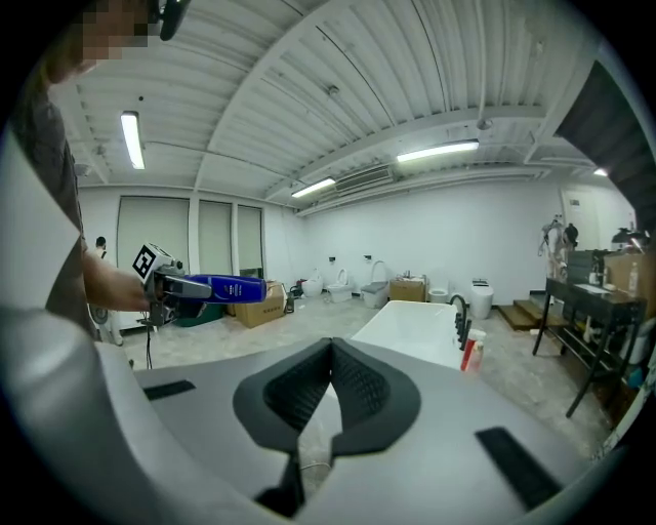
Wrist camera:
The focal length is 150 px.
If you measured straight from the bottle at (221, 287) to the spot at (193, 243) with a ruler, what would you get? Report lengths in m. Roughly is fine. The bottle at (221, 287) and the spot at (193, 243) sit about 3.8 m from each other.
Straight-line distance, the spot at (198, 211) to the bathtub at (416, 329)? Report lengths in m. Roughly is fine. The distance from the spot at (198, 211) to the bathtub at (416, 329) is 4.6 m.
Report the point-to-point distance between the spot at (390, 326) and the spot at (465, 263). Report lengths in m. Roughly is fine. The vector from the spot at (390, 326) to the spot at (465, 263) has a length of 2.3 m.
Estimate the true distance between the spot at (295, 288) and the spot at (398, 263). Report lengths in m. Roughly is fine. The distance of the spot at (295, 288) from the spot at (398, 263) is about 2.8 m.
